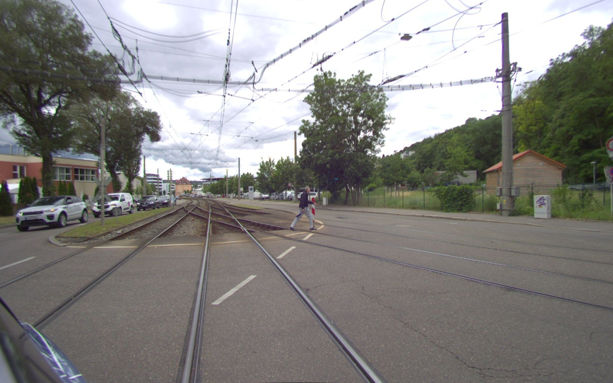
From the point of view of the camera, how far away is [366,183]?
3352 centimetres

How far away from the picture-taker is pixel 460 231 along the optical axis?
1110cm

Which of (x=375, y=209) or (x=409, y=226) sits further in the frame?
(x=375, y=209)

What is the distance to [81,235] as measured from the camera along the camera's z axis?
457 inches

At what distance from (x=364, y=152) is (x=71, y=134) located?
88.6 feet

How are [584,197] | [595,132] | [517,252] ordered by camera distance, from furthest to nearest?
1. [595,132]
2. [584,197]
3. [517,252]

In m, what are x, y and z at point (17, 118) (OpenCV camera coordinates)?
(-22.68, -5.58, 25.39)

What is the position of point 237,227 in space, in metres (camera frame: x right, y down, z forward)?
(-2.99, 1.66, 14.71)

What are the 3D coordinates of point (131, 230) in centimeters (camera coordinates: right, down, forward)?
(-800, 183, 1492)

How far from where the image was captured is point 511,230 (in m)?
11.2

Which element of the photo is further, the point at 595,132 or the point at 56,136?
the point at 595,132

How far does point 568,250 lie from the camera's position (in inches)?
290

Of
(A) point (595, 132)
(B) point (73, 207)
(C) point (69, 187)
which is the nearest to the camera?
(B) point (73, 207)

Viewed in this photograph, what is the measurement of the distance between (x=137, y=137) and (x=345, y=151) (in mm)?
31004

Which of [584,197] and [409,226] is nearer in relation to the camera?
[409,226]

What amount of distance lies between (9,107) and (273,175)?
39394 mm

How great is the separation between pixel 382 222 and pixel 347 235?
4.42m

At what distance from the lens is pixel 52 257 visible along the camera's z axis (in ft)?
24.5

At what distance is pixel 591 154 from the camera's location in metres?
43.3

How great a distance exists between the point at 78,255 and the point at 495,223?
618 inches

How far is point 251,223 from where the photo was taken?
17.0 m

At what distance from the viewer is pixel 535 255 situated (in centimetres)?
679

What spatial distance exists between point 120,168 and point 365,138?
32.0 meters
